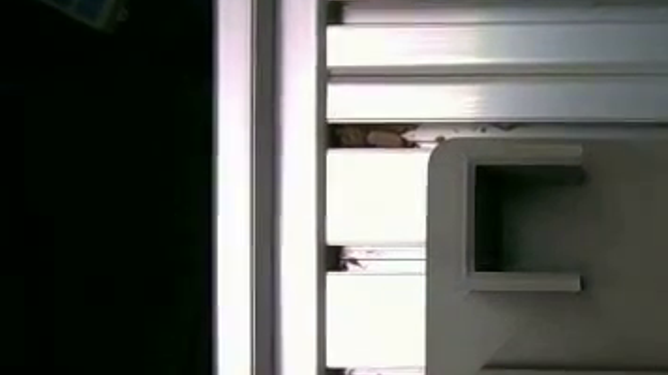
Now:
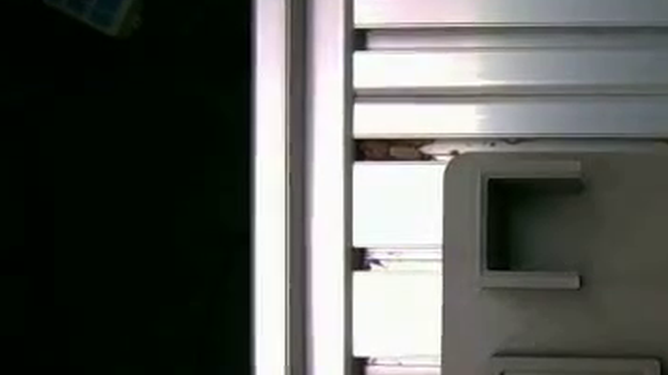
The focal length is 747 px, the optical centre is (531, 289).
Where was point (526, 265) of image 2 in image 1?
[520, 265]
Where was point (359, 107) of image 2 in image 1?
[333, 89]
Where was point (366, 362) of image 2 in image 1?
[342, 374]
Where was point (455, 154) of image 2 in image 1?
[440, 141]
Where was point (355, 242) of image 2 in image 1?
[329, 240]
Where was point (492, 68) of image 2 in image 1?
[481, 45]
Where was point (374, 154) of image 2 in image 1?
[351, 141]
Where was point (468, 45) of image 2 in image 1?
[454, 20]
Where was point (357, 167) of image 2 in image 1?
[331, 155]
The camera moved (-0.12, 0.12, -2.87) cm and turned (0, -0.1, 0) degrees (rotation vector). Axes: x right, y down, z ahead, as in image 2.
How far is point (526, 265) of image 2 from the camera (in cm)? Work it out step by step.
Match in image 1: (520, 265)
Lens distortion: small
Corrected for the turn = (520, 265) rotated by (0, 0.1, 0) degrees = (521, 265)
Parallax in x = 521 − 526 = -5 px, too small to triangulate
Estimated depth ≈ 26.2 cm
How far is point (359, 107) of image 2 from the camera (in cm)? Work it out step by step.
Match in image 1: (333, 89)
Lens distortion: small
Corrected for the turn = (333, 89) rotated by (0, 0.1, 0) degrees = (334, 89)
Parallax in x = 334 − 359 = -25 px
Pixels from centre = 334 − 531 = -197 px
Depth = (focal length × move right − pixels from centre × move ahead) ÷ parallax = (747 × (-0.12) − (-197) × (-2.87)) ÷ (-25) = (-89.64 − 565.39) ÷ (-25) = -655.03 ÷ (-25) = 26.2 cm
